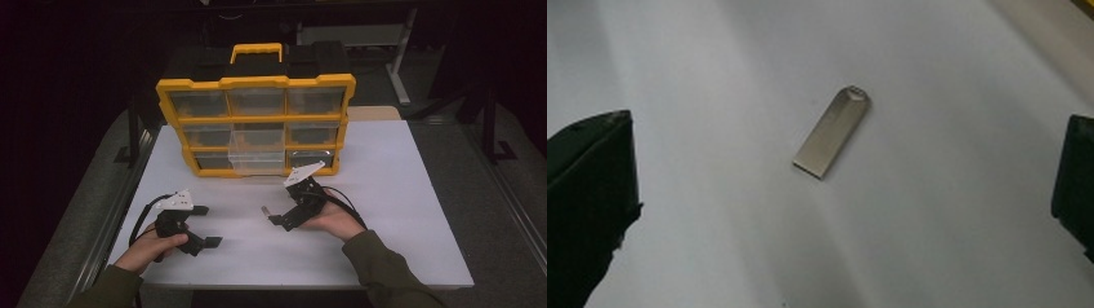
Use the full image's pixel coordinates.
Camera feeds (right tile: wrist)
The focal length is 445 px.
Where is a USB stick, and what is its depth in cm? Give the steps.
Position in the image: (831, 131)
Edges: (806, 171), (861, 89)
Apparent size = sqrt((861 - 806)^2 + (171 - 89)^2) = 99 px
Actual size: about 3.9 cm
Distance from the camera = focal length * actual size / apparent size = 445 * 3.9 / 99 = 17.5 cm
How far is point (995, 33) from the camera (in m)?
0.185
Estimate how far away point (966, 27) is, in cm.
18.8
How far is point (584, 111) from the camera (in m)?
0.186
